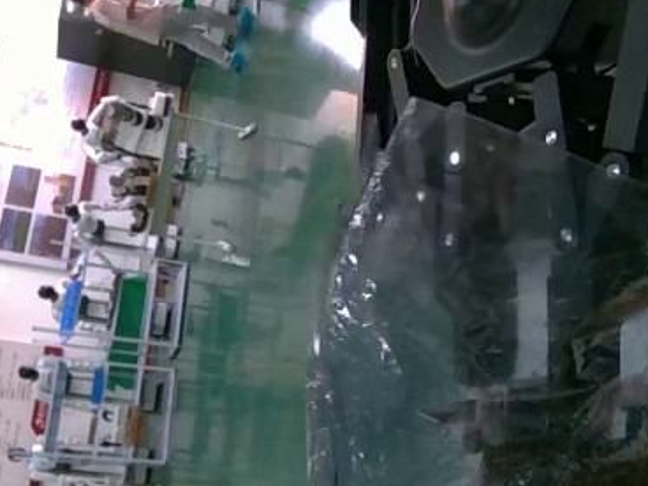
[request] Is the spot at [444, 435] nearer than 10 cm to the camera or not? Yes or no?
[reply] No.
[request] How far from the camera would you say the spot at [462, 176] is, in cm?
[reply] 19.6 cm.
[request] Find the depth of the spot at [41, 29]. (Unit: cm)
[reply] 835.3 cm.
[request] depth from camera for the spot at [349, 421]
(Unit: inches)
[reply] 7.2 in.
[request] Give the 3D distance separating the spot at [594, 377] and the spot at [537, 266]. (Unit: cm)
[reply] 3.5 cm.
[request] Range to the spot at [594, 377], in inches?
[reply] 7.7 in.
